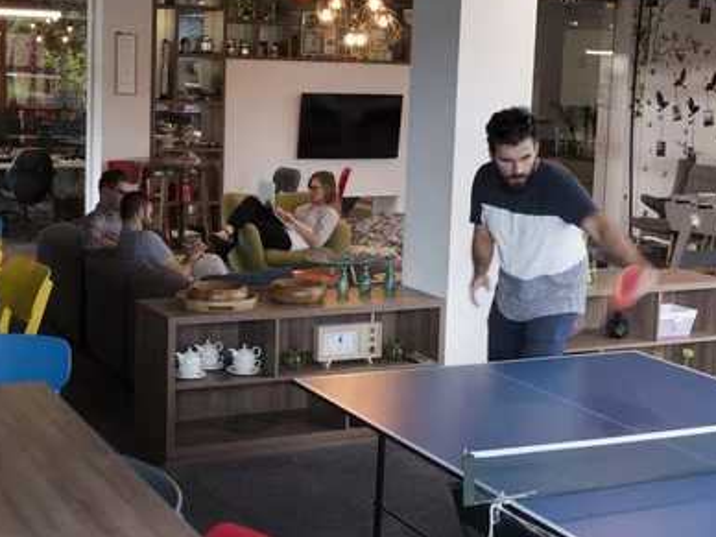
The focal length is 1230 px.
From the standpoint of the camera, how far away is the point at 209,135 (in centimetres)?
1346

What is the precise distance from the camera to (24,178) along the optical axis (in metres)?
12.5

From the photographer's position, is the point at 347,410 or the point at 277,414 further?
the point at 277,414

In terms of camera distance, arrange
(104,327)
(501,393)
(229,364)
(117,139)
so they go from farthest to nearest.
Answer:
(117,139)
(104,327)
(229,364)
(501,393)

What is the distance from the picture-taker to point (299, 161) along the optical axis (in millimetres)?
13678

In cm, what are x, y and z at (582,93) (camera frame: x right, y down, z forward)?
(305, -239, 1670)

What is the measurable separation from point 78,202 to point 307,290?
717cm

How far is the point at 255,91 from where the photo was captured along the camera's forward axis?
13.2 meters

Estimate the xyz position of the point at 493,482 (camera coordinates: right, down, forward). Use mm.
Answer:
(341, 538, 3115)

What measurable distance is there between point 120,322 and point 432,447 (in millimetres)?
4060

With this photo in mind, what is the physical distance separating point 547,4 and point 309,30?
14.0ft

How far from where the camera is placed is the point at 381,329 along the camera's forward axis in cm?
656

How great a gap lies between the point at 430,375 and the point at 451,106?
2262mm

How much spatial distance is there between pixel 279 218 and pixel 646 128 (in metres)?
7.77

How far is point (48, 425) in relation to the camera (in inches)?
127

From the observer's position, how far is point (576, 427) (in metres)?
3.77

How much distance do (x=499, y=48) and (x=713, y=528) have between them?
3759mm

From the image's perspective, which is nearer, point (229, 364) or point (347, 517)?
point (347, 517)

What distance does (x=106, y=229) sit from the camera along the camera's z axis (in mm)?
7868

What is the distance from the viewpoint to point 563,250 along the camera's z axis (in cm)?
491

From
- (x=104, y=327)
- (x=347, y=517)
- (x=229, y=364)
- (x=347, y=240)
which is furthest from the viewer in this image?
(x=347, y=240)

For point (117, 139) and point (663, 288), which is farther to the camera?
point (117, 139)

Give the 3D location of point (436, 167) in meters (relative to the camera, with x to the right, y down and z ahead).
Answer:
(0.41, -0.53, 6.41)
